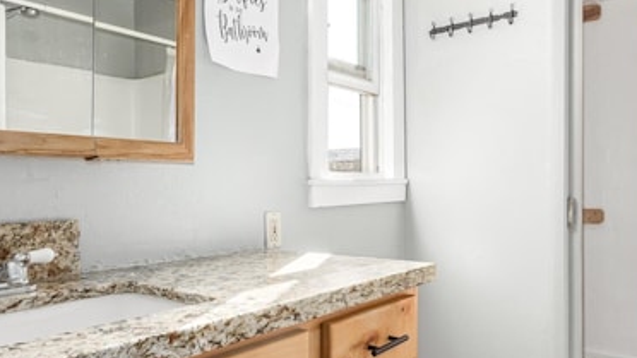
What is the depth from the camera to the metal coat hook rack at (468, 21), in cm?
223.2
